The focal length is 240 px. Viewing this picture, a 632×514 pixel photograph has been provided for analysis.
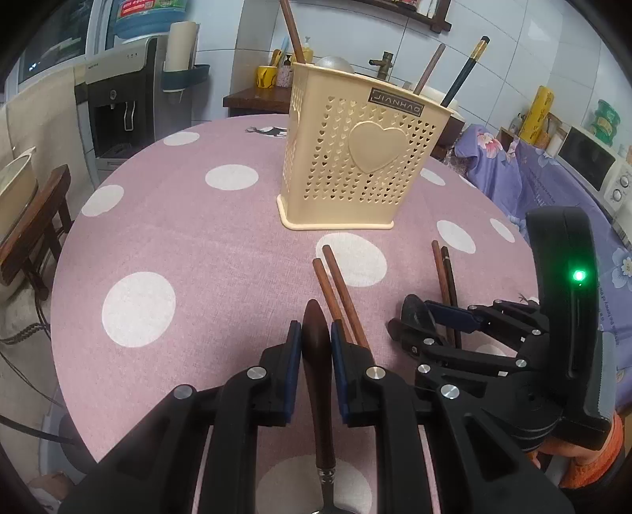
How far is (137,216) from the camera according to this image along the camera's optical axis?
21.1cm

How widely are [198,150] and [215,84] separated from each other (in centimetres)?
59.5

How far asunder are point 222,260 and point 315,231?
3.88 inches

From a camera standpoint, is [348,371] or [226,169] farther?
[226,169]

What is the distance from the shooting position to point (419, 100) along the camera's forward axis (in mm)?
153

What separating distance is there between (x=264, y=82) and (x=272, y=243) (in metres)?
0.983

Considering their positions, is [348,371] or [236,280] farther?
[236,280]

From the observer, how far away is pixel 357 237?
25.5cm

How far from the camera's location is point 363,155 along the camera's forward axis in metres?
0.190

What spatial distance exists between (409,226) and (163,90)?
0.773 meters

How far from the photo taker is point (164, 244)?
196 mm

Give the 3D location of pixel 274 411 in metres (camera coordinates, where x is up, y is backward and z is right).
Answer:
(-0.045, -0.065, -0.013)

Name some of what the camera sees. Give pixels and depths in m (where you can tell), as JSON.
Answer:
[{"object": "water dispenser", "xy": [118, 107]}, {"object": "wooden stool", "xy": [39, 221]}, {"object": "microwave", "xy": [596, 167]}, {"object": "cream perforated utensil holder", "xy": [356, 157], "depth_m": 0.192}]

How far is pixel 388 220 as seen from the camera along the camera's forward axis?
271mm

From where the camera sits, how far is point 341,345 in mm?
98

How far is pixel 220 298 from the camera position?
175 millimetres

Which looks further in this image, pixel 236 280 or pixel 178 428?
pixel 236 280

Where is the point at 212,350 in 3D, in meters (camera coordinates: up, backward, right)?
(-0.058, -0.148, -0.071)
